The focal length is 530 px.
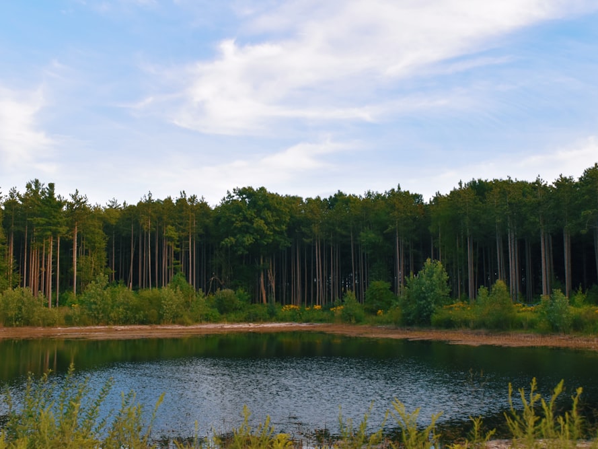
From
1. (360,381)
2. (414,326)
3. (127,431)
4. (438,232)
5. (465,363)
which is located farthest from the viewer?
(438,232)

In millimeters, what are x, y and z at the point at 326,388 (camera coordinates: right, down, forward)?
(1212, 7168, 23270)

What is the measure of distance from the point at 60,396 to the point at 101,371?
1846 cm

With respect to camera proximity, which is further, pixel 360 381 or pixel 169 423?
pixel 360 381

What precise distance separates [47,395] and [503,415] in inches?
550

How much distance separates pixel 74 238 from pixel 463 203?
156 ft

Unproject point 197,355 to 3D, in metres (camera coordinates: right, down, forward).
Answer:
(-6.70, 8.66, 35.13)

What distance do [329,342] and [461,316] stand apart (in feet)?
44.1

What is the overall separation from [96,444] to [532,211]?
5279cm

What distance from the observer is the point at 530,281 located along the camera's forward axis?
60653 mm

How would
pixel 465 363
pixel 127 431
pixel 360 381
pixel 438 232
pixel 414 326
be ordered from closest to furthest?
pixel 127 431, pixel 360 381, pixel 465 363, pixel 414 326, pixel 438 232

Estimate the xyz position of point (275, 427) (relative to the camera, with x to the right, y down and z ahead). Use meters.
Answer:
(-0.73, 6.26, 16.41)

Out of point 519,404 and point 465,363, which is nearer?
point 519,404

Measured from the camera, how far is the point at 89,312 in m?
58.6

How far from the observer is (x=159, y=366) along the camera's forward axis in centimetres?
3022

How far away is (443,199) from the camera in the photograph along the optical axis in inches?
2638

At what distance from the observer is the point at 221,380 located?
26053 millimetres

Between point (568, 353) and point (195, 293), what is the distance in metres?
44.0

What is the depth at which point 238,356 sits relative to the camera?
34.7 m

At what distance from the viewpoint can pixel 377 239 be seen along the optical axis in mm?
69029

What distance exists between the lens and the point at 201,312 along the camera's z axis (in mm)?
63740

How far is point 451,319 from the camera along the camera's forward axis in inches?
1946

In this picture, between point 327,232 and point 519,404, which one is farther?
point 327,232
